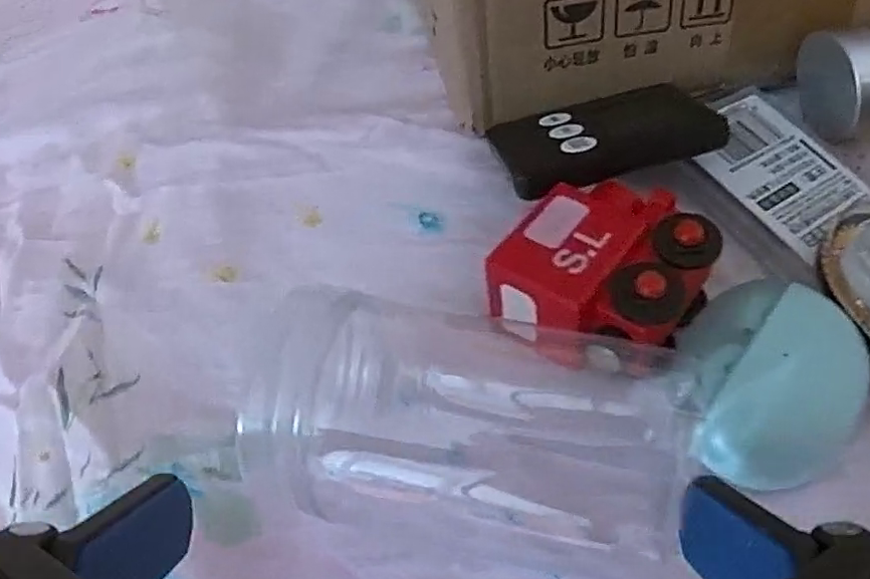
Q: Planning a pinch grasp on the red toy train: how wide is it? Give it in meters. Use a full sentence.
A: Edge to edge, the red toy train spans 0.054 m.
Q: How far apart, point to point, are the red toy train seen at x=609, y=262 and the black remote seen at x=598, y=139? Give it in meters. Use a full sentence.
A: The distance separating the red toy train seen at x=609, y=262 and the black remote seen at x=598, y=139 is roughly 0.051 m.
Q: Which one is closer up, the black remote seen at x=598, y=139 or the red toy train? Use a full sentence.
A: Of the black remote seen at x=598, y=139 and the red toy train, the one in front from the camera's view is the red toy train.
